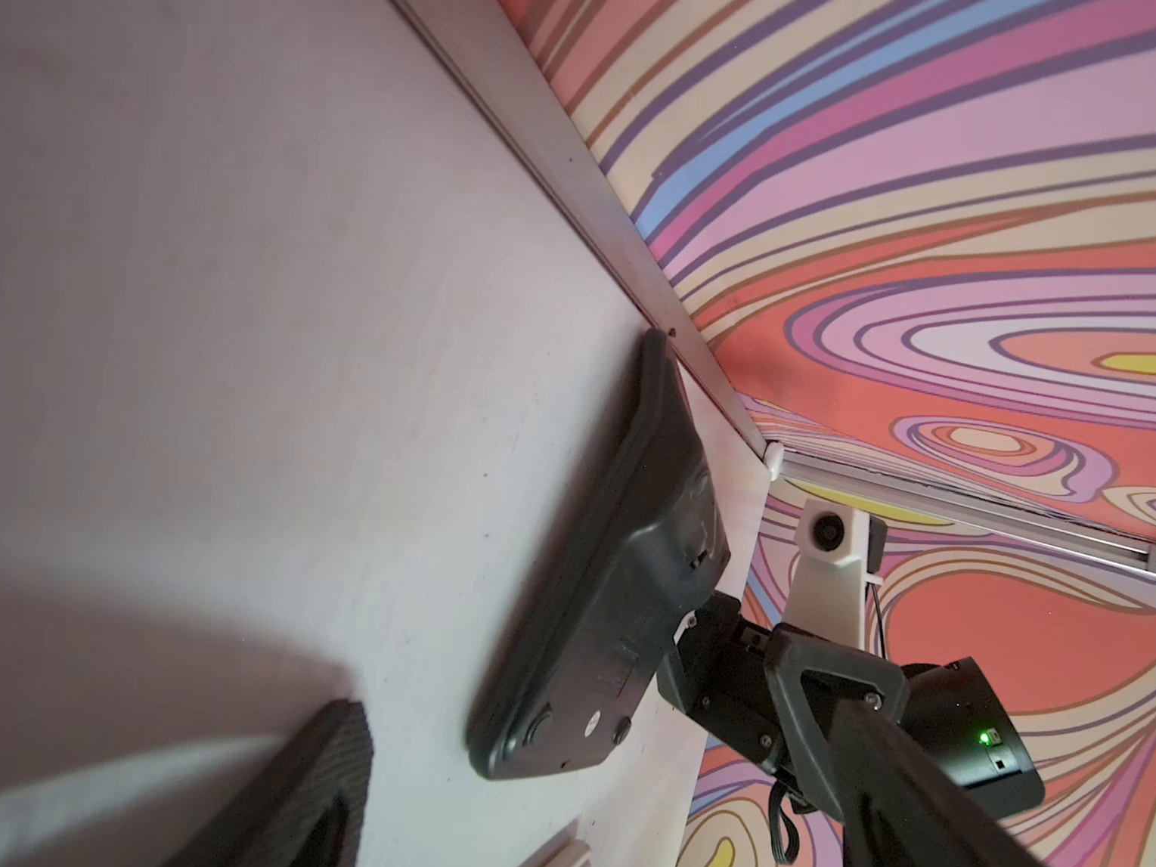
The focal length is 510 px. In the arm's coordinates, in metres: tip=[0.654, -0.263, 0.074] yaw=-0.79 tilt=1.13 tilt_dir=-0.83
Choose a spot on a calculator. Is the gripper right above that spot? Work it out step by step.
Calculator: pixel (605, 599)
Going straight down, the gripper lands at: (421, 635)
Gap right in the image: about 0.051 m
Gap up in the image: about -0.027 m, ignoring height (the point only appears above the landing spot because of the viewpoint)
Image right, in the arm's axes = (cos(yaw), sin(yaw)) = (cos(-0.79), sin(-0.79)) = (0.704, -0.710)
Image up, in the arm's axes = (-sin(yaw), cos(yaw)) = (0.710, 0.704)
Move = gap right * image right + gap up * image up = 0.051 * (0.704, -0.710) + (-0.027) * (0.710, 0.704) = (0.017, -0.055) m
Target = tip + move = (0.654, -0.263) + (0.017, -0.055) = (0.671, -0.318) m
Distance to move = sqrt(0.017^2 + (-0.055)^2) = 0.058 m
Lined up (within 0.02 m)? 0.058 >= 0.02, so no
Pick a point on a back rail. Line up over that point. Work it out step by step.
Back rail: pixel (605, 205)
Going straight down, the gripper lands at: (421, 635)
Gap right in the image: about 0.110 m
Gap up in the image: about 0.074 m
Image right, in the arm's axes = (cos(yaw), sin(yaw)) = (cos(-0.79), sin(-0.79)) = (0.704, -0.710)
Image up, in the arm's axes = (-sin(yaw), cos(yaw)) = (0.710, 0.704)
Move = gap right * image right + gap up * image up = 0.110 * (0.704, -0.710) + 0.074 * (0.710, 0.704) = (0.130, -0.026) m
Target = tip + move = (0.654, -0.263) + (0.130, -0.026) = (0.784, -0.289) m
Distance to move = sqrt(0.130^2 + (-0.026)^2) = 0.133 m
Lined up before the move (within 0.02 m)? 0.133 >= 0.02, so no
